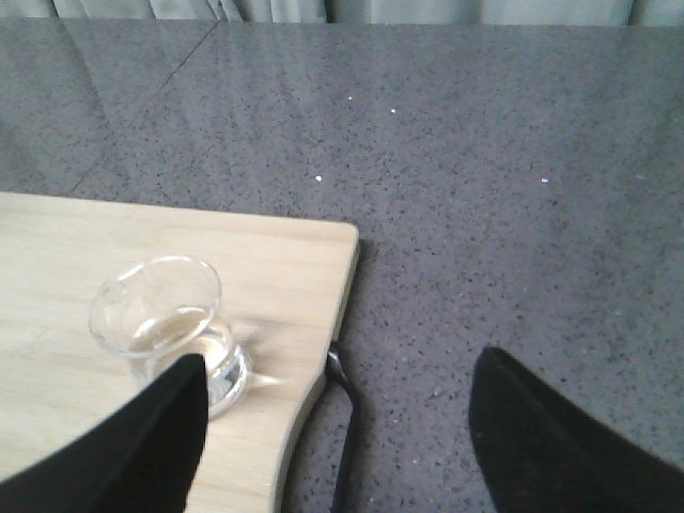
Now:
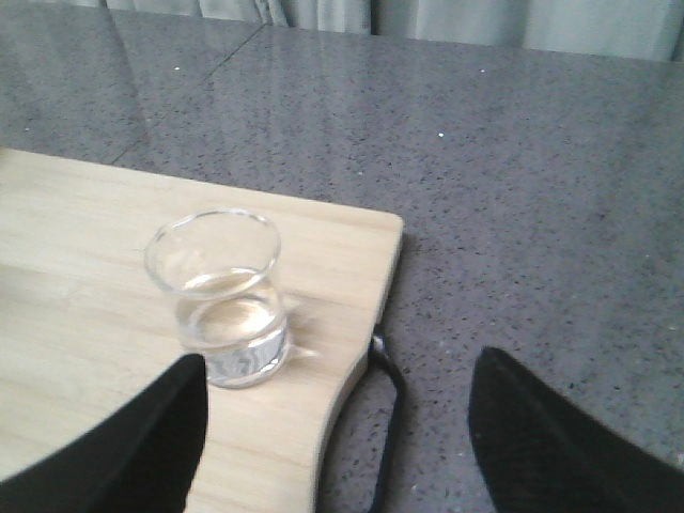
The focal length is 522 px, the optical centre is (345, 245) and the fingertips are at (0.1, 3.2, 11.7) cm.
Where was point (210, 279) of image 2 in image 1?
[160, 322]
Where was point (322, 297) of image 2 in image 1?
[279, 319]
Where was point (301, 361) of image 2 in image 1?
[259, 389]
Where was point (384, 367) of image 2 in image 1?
[341, 382]
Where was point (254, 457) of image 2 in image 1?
[216, 492]
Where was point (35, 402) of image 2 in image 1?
[7, 456]
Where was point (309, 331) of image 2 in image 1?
[266, 357]
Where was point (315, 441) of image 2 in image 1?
[274, 470]
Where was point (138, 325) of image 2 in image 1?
[100, 367]
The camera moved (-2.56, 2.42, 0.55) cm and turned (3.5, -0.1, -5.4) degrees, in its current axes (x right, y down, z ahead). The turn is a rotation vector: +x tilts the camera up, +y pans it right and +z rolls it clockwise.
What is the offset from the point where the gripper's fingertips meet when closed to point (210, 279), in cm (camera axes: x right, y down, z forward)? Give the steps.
Same point in image 1: (160, 322)
Lens distortion: small
Corrected for the turn = (160, 322) rotated by (-3.5, 0.1, 5.4) degrees = (151, 337)
Shift in x = 151 - 210 = -59 px
Pixels from centre = 151 - 345 = -194 px
Depth = (focal length * move right - pixels from centre * move ahead) / shift = (522 * (-2.56) - (-194) * 0.55) / (-59) = (-1336.32 - (-106.7)) / (-59) = -1229.62 / (-59) = 20.8 cm
Right of the camera = (x - centre x) * depth / focal length = (210 - 345) * 20.8 / 522 = -5.4 cm
Down from the camera = (y - centre y) * depth / focal length = (279 - 245) * 20.8 / 522 = 1.4 cm
Offset = (right, down, depth) - fingertips = (-5.4, 1.4, 20.8) - (0.1, 3.2, 11.7) = (-5.5, -1.8, 9.1) cm
Between the fingers? no
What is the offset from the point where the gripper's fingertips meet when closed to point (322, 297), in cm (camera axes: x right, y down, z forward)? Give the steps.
Same point in image 1: (279, 319)
Lens distortion: small
Corrected for the turn = (279, 319) rotated by (-3.5, 0.1, 5.4) degrees = (271, 345)
Shift in x = 271 - 322 = -51 px
Pixels from centre = 271 - 345 = -74 px
Depth = (focal length * move right - pixels from centre * move ahead) / shift = (522 * (-2.56) - (-74) * 0.55) / (-51) = (-1336.32 - (-40.7)) / (-51) = -1295.62 / (-51) = 25.4 cm
Right of the camera = (x - centre x) * depth / focal length = (322 - 345) * 25.4 / 522 = -1.1 cm
Down from the camera = (y - centre y) * depth / focal length = (297 - 245) * 25.4 / 522 = 2.5 cm
Offset = (right, down, depth) - fingertips = (-1.1, 2.5, 25.4) - (0.1, 3.2, 11.7) = (-1.2, -0.7, 13.7) cm
Between the fingers? no
